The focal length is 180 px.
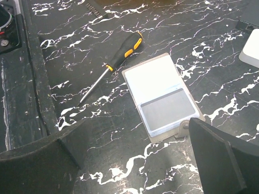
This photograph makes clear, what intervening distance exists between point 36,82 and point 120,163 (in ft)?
0.868

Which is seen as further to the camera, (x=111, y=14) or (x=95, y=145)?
(x=111, y=14)

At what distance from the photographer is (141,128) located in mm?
319

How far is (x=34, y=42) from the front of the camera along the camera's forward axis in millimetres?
461

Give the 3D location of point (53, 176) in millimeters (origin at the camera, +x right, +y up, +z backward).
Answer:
(-37, -39, -87)

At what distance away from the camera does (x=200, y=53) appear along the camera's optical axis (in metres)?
0.356

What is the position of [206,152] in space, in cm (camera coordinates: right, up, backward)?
(4.8, -3.5, -10.5)

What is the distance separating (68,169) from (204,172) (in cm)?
8.5

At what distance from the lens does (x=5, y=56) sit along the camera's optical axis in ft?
1.504

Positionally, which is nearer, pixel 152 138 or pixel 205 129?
pixel 205 129

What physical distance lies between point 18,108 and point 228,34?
47.9cm

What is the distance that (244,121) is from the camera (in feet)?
0.944

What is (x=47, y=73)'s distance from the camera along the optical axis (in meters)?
0.413

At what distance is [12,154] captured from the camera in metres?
0.075

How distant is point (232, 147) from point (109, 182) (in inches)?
10.28

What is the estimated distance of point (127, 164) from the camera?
0.984 ft

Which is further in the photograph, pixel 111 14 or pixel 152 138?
pixel 111 14
